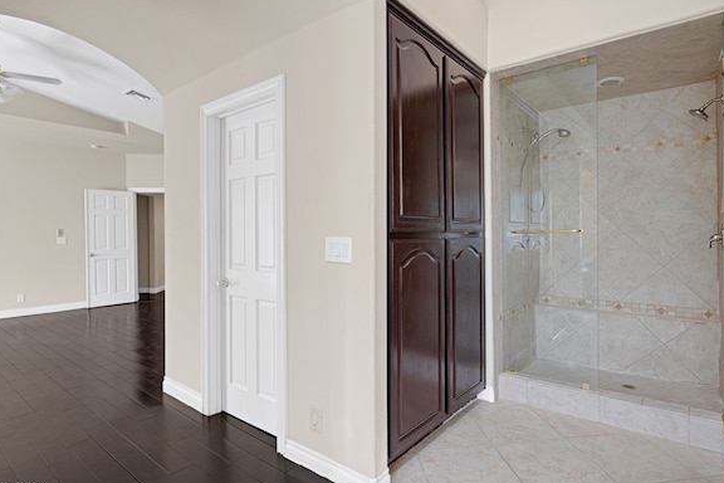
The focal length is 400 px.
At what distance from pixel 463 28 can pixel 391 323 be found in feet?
6.33

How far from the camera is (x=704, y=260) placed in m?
3.03

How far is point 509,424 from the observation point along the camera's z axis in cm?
254

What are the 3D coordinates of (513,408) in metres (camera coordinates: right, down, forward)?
(1.07, 1.17, 2.78)

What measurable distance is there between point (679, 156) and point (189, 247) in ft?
12.7

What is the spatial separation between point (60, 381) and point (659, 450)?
170 inches

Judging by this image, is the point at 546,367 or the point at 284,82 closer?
the point at 284,82

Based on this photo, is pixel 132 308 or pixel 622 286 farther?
pixel 132 308

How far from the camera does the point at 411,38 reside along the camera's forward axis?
2.10 meters

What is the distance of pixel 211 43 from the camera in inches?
94.7

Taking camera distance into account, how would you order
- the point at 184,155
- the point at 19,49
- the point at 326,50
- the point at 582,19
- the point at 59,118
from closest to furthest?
the point at 326,50 < the point at 582,19 < the point at 184,155 < the point at 19,49 < the point at 59,118

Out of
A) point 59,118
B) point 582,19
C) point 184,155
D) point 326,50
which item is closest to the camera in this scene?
point 326,50

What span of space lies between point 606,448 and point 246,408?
2.18 meters

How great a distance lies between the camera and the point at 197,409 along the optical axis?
283 cm

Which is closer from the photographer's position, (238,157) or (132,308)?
(238,157)

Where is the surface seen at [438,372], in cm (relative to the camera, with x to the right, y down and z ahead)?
(45, 78, 237)

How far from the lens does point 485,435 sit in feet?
7.91

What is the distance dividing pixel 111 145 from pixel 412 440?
6830 mm

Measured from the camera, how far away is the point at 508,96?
307cm

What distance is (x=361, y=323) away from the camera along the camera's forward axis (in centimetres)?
189

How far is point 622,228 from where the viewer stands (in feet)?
11.0

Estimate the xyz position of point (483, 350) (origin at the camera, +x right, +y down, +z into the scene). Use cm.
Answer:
(89, 79, 288)

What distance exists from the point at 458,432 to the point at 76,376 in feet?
10.5
